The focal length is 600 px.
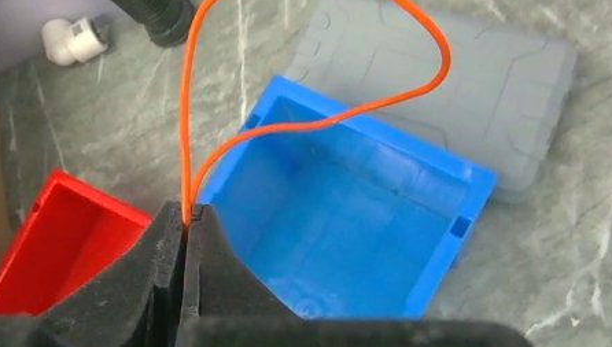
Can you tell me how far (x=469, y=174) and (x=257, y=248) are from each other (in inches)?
7.42

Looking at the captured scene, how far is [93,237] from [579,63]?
0.416m

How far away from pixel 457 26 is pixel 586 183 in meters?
0.142

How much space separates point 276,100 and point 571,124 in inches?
8.80

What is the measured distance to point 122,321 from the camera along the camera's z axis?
0.074 metres

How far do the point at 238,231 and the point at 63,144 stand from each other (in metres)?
0.225

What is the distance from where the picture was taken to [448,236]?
1.145ft

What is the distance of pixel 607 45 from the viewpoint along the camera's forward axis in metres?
0.479

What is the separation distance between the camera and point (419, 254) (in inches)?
17.89

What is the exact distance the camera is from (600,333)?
0.425 meters

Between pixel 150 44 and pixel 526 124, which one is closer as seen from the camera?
pixel 526 124

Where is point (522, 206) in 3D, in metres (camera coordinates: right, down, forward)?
(0.152, 0.023, 0.457)

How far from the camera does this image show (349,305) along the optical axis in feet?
1.488

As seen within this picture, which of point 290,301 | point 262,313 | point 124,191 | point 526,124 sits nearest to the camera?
point 262,313

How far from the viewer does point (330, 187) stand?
1.579 feet

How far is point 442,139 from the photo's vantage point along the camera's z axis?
0.431 metres

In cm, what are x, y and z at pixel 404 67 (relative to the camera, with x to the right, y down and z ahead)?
(7.0, -7.8, 45.2)

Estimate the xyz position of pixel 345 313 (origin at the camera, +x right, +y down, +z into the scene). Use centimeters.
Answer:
(2.6, 10.2, 45.3)

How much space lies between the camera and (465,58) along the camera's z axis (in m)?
0.445

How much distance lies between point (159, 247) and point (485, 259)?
1.243ft

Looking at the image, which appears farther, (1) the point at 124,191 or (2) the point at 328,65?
(1) the point at 124,191

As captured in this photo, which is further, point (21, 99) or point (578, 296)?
point (21, 99)

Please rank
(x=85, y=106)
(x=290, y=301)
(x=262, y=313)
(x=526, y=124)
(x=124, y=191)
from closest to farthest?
(x=262, y=313) → (x=526, y=124) → (x=290, y=301) → (x=124, y=191) → (x=85, y=106)
